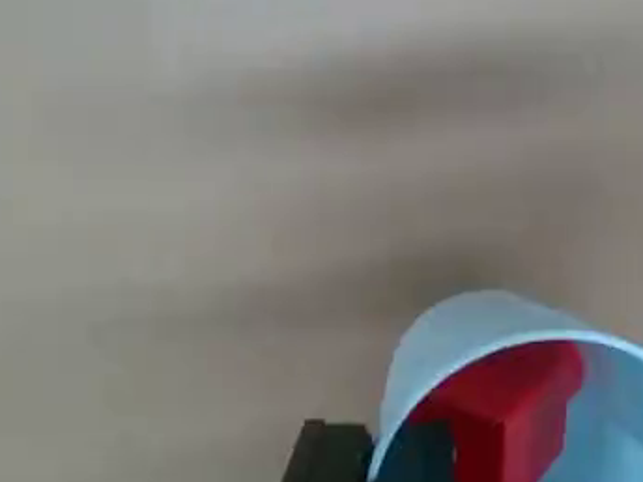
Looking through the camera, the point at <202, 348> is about 33 centimeters away.
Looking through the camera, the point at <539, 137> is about 29 centimeters away.
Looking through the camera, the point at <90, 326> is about 33 centimeters away.
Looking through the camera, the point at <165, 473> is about 36 centimeters away.
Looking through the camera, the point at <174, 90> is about 29 centimeters away.
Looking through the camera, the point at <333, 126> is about 29 centimeters away.
